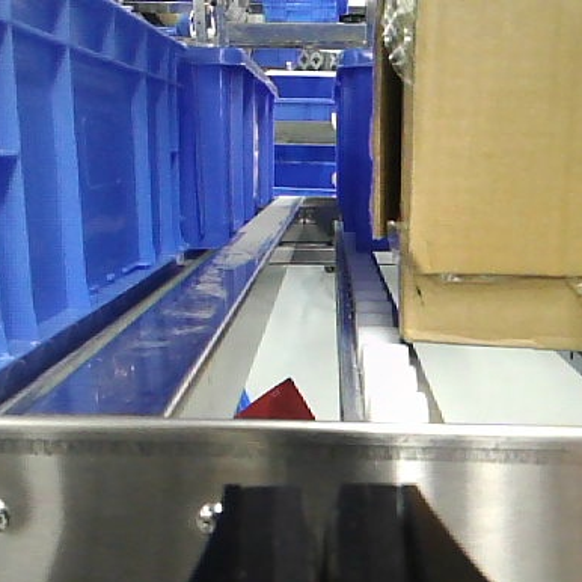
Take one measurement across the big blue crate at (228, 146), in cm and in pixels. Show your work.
Physical size ≈ 17.6 cm
Opposite edges: (228, 49), (228, 240)
Size in the image = 240 − 49 = 191 px
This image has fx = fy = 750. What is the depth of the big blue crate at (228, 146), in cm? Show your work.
Distance from the camera = focal length × physical size ÷ size in the image = 750 × 17.6 ÷ 191 = 69.1 cm
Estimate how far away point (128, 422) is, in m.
0.200
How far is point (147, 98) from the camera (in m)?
0.506
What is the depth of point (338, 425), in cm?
19.3
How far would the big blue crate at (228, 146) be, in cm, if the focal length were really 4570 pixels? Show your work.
Distance from the camera = focal length × physical size ÷ size in the image = 4570 × 17.6 ÷ 191 = 421.1 cm
